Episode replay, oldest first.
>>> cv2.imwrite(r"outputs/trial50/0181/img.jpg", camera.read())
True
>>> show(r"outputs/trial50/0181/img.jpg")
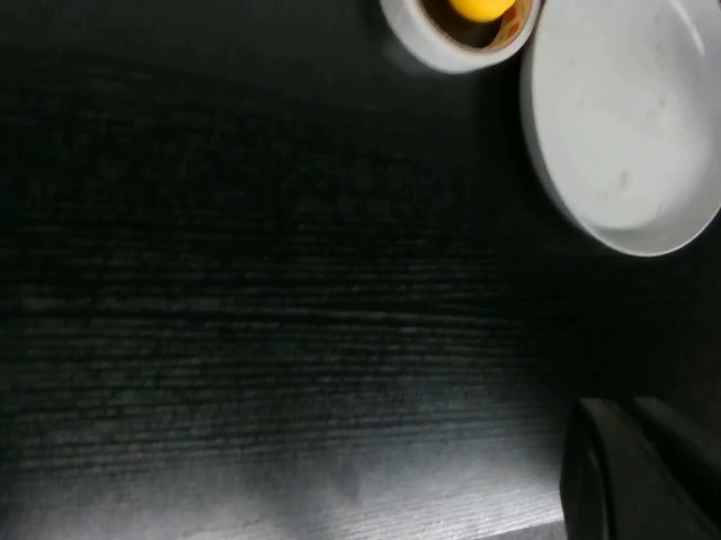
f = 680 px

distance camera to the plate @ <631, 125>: 45.6 cm
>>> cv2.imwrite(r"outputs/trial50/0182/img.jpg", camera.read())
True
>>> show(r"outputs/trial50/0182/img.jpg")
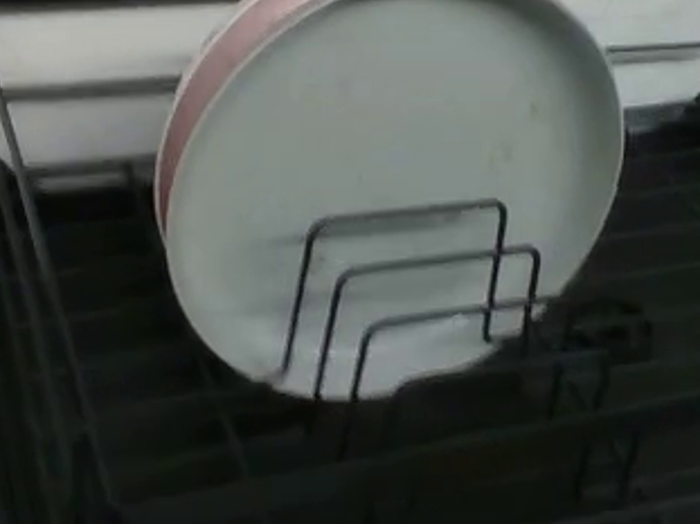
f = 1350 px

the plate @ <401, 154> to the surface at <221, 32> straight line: 10.4 cm
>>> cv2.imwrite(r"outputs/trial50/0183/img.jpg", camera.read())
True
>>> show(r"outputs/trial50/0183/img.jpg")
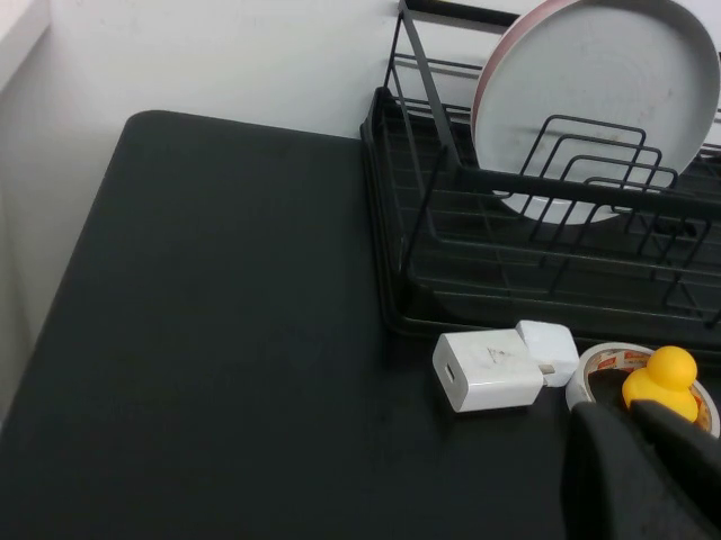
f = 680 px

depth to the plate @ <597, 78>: 59.2 cm
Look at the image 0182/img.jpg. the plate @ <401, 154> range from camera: 60.6 cm
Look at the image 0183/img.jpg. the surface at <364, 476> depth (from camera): 39.1 cm
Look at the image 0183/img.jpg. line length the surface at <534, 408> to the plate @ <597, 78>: 30.7 cm
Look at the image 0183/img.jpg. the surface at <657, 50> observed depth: 58.1 cm
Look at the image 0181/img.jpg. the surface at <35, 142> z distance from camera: 27.7 cm
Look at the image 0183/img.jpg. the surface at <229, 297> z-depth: 49.3 cm
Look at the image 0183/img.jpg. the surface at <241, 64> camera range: 73.2 cm
